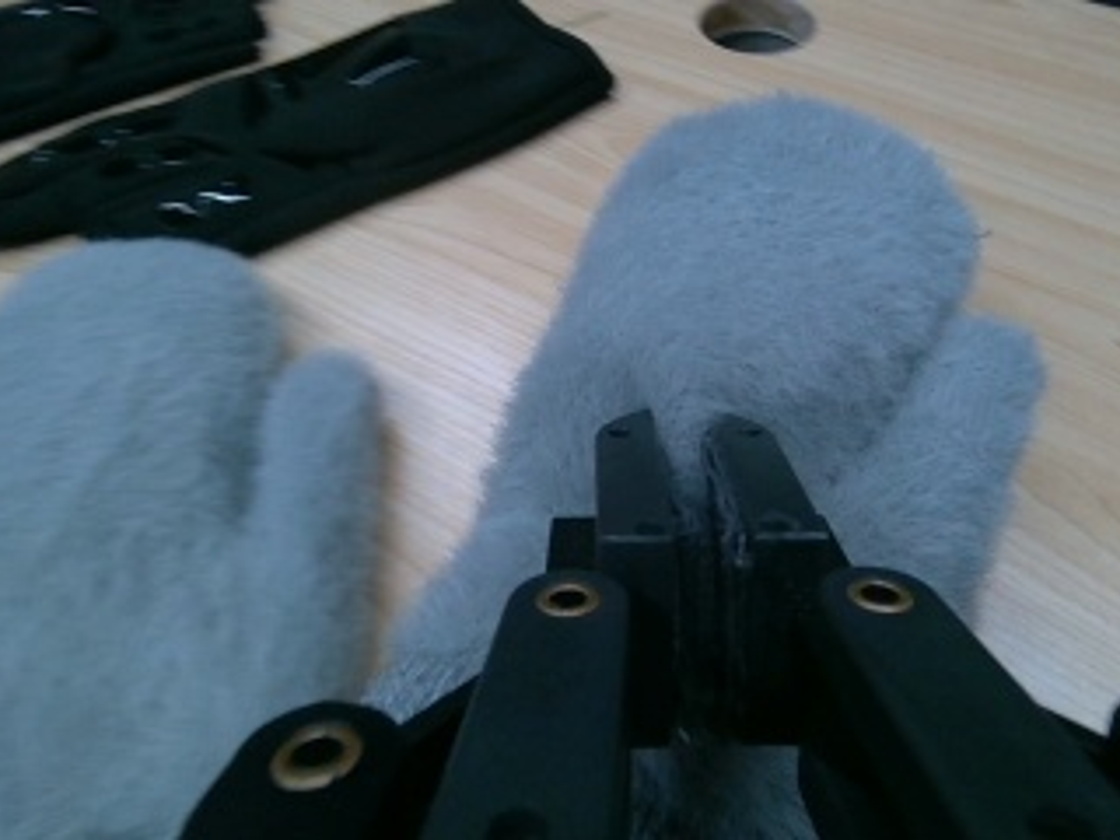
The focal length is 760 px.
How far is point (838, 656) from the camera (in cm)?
6.6
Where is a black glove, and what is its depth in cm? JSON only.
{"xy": [232, 166], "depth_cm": 25.5}
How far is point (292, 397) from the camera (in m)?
0.198
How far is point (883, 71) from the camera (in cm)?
30.4
